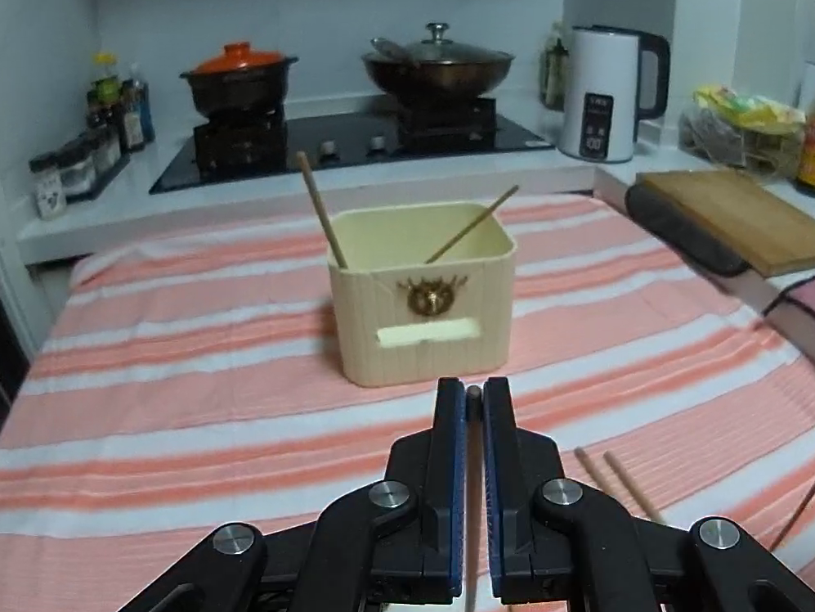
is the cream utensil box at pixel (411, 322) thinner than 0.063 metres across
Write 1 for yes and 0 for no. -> 0
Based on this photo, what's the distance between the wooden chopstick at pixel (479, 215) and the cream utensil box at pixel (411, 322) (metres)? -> 0.154
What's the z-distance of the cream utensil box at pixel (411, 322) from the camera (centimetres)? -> 42.9
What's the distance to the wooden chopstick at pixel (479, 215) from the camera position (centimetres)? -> 52.8
